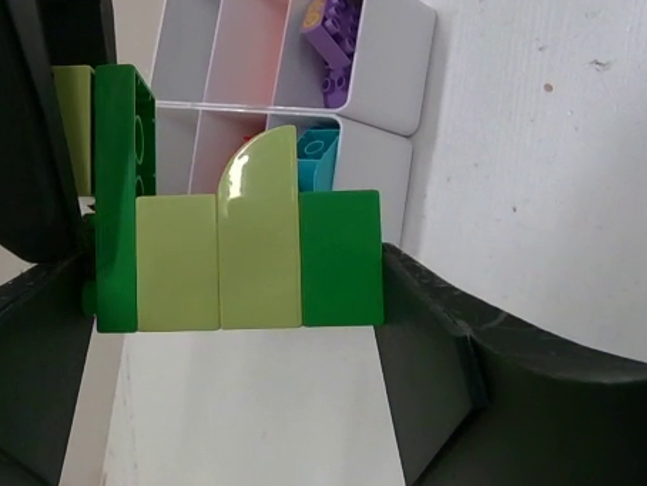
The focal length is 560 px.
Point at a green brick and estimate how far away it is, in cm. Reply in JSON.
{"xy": [339, 221], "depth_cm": 12.9}
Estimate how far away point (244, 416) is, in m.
0.485
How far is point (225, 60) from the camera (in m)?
0.396
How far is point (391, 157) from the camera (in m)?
0.365
